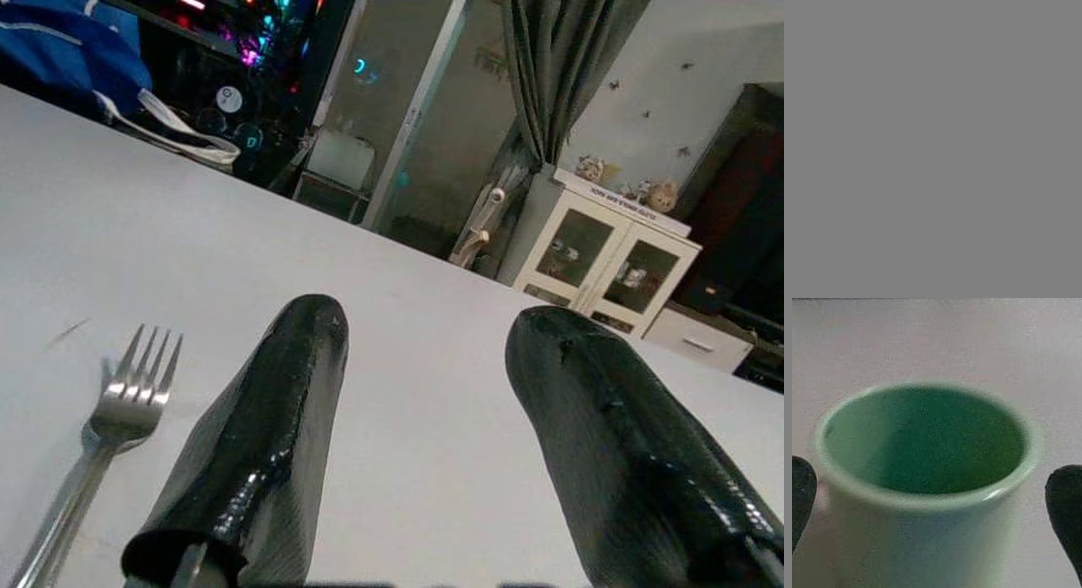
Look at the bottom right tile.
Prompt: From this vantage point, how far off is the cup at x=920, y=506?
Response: About 12.0 centimetres from the camera.

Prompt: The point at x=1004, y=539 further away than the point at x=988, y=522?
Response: Yes

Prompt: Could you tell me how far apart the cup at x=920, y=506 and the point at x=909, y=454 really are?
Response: About 8.4 centimetres, straight-line.

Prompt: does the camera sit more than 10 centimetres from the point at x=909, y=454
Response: Yes

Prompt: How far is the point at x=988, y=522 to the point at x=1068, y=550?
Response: approx 4.3 centimetres

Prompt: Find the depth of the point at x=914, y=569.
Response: Close to 13.9 centimetres.

